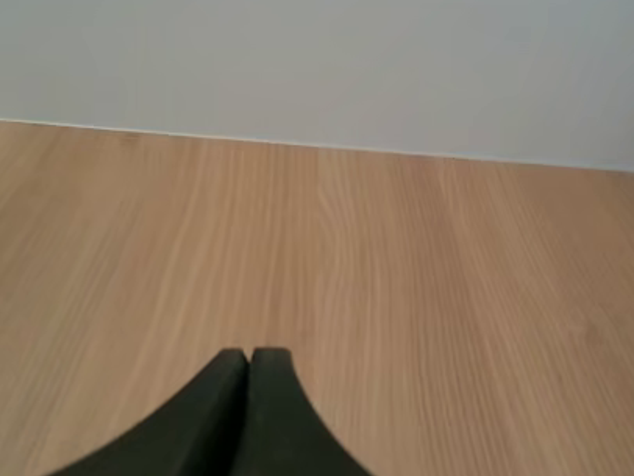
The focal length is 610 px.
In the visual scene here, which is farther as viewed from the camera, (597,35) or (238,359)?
(597,35)

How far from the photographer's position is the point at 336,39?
0.383m

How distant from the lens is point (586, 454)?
25.8cm

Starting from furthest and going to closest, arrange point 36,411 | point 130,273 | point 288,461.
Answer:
point 130,273 > point 36,411 > point 288,461

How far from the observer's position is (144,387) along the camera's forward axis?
264 millimetres

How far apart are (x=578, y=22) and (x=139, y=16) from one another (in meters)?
0.278

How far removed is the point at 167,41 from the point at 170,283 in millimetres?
166

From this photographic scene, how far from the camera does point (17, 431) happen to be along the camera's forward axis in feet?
0.794

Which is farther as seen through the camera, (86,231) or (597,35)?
(597,35)

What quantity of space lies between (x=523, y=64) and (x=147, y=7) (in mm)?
245

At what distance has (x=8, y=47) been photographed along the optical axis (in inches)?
15.22

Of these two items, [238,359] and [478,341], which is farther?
[478,341]

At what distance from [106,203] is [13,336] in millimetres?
107

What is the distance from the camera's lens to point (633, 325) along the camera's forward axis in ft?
1.058

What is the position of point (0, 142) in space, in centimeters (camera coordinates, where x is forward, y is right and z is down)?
(39.9, -21.0, -6.4)

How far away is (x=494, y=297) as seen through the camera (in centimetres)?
33.0

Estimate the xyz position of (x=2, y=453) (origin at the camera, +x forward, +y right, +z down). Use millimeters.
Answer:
(234, -120, 82)

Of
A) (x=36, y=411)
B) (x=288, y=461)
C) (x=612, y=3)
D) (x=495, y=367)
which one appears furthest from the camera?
(x=612, y=3)

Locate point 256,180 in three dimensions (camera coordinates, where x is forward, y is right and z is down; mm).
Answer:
(397, -39, -38)

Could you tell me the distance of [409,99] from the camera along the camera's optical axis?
410mm

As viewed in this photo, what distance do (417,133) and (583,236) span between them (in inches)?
5.13

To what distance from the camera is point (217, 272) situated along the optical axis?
325 mm

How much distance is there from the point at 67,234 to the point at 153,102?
0.398 feet
